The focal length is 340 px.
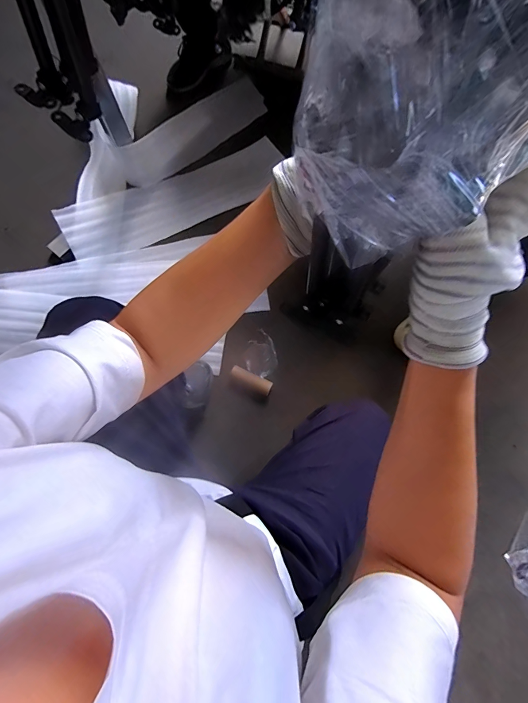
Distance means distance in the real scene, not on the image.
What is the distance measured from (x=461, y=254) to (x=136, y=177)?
1.002 m

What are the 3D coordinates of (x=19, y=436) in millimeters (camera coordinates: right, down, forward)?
(-137, 48, 196)

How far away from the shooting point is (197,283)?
266 mm

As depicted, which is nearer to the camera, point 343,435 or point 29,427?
point 29,427

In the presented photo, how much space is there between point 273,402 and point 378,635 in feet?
2.129

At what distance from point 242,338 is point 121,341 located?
611mm

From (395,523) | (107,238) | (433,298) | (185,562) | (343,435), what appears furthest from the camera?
(107,238)

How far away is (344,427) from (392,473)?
340mm

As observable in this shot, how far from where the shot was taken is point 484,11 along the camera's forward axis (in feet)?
0.230

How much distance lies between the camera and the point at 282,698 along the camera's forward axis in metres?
0.167

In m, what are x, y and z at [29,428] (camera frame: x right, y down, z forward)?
(-0.135, 0.045, 0.201)

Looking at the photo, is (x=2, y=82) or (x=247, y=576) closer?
(x=247, y=576)

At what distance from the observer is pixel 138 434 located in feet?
1.483

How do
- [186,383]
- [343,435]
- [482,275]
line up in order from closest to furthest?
[482,275] < [343,435] < [186,383]

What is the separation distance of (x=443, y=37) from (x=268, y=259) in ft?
0.595

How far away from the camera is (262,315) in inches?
35.03

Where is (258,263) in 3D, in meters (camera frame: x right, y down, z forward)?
(-0.003, -0.065, 0.252)

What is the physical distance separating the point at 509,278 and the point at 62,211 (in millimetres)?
1006

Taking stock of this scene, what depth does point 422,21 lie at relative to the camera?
74 mm

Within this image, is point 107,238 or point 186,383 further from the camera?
point 107,238

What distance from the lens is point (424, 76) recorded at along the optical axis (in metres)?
0.082

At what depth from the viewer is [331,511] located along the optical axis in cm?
50.5

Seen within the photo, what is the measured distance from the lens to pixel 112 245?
95.2 centimetres
